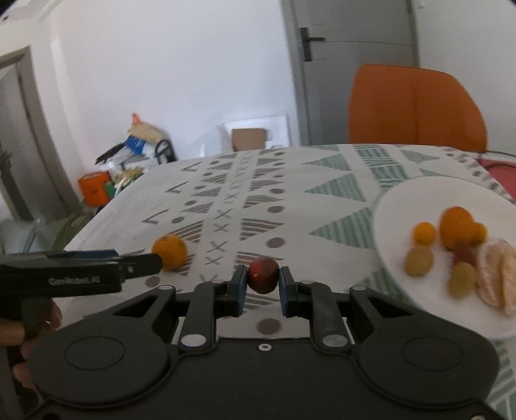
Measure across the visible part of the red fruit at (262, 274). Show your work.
True size ≈ 1.9 cm
Opposite edges: (261, 294), (264, 257)
Size in pixels = √((264 − 261)² + (294 − 257)²) = 37 px
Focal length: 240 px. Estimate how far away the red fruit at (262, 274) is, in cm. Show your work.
Distance from the camera = focal length × true size / size in pixels = 240 × 1.9 / 37 = 12.3 cm
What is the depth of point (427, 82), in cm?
53.3
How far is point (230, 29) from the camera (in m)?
1.228
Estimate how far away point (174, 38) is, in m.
1.280
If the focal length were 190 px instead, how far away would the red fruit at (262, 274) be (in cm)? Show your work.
Distance from the camera = focal length × true size / size in pixels = 190 × 1.9 / 37 = 9.8 cm
